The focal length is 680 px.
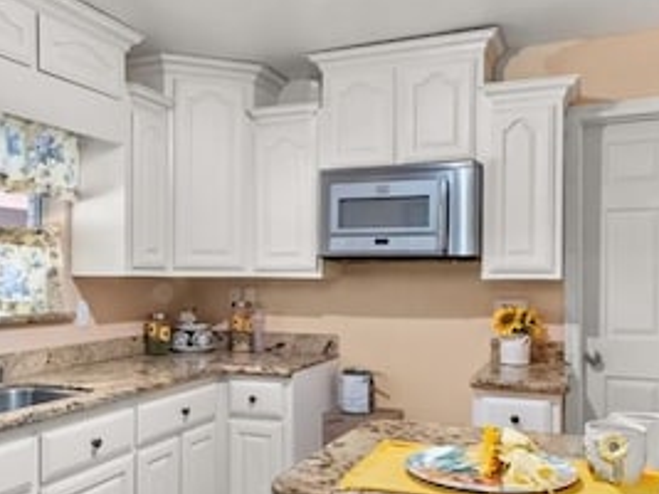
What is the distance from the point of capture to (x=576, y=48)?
122 inches

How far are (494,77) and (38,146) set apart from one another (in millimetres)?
2029

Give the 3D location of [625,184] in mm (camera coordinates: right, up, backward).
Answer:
(1313, 283, -3053)

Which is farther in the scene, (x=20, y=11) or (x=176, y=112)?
(x=176, y=112)

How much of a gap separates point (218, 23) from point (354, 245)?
1.12 meters

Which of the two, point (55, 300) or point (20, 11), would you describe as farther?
point (55, 300)

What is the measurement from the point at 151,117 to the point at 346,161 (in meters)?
0.91

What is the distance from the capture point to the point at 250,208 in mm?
3292

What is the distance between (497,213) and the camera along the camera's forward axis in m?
2.89

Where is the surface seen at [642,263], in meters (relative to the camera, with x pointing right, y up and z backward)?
(1.37, -0.07, -3.03)

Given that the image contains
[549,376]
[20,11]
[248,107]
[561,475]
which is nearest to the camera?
[561,475]

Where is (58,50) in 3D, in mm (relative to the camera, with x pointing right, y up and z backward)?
(-1017, 734, -2493)

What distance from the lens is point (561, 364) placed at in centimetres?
302

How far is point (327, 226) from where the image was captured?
3086mm

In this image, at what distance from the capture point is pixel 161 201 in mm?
3126

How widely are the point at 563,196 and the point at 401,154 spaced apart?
0.73m

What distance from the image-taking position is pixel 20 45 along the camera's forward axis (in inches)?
91.5

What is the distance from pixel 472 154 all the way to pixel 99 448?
6.08ft

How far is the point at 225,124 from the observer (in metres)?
3.25

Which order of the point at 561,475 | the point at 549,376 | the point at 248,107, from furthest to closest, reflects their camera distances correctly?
1. the point at 248,107
2. the point at 549,376
3. the point at 561,475

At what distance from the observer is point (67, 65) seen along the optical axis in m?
2.54

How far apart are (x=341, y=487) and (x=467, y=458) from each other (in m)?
0.26
